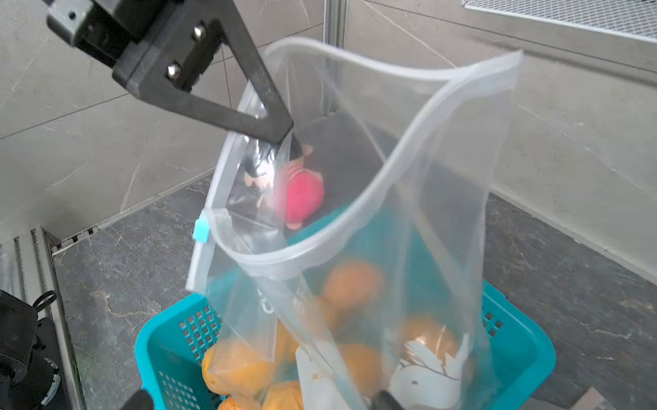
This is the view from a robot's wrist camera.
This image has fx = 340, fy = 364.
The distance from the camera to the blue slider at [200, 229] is 18.5 centimeters.
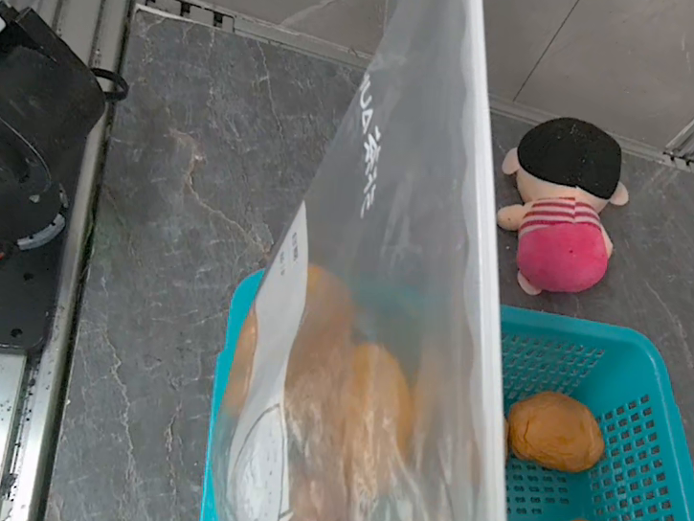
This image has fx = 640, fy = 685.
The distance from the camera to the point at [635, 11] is 73.0 centimeters.
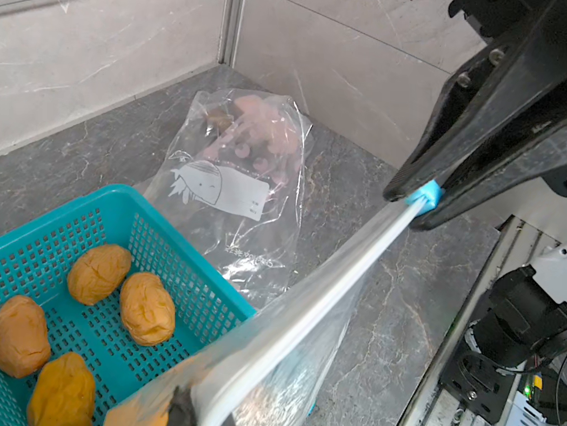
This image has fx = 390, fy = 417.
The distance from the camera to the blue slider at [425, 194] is 15.2 centimeters.
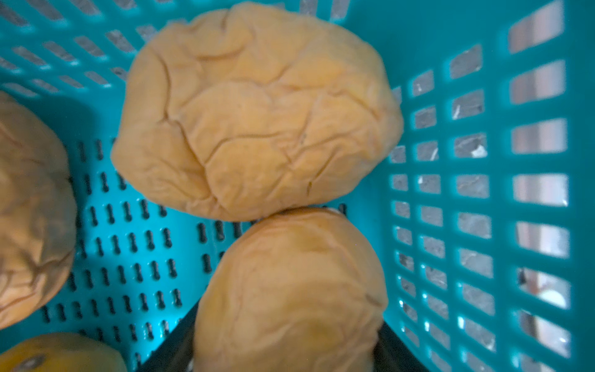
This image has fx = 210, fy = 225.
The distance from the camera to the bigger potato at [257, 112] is 5.3 centimeters.
